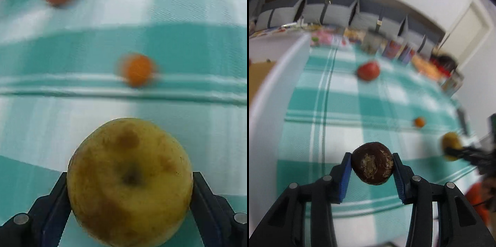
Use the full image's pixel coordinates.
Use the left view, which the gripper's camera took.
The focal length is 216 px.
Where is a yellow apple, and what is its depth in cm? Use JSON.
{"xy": [130, 184], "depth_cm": 8.9}
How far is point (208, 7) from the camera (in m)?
0.221
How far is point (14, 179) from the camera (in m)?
0.202
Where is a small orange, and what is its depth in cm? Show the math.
Pixel: (136, 69)
Edge pixels: (124, 56), (149, 82)
Span in the image = sqrt((149 - 124)**2 + (82 - 56)**2) = 36 px
Physical span ~ 3.3 cm
Depth = focal length * physical span / span in the image = 216 * 3.3 / 36 = 19.8 cm
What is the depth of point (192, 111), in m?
0.181
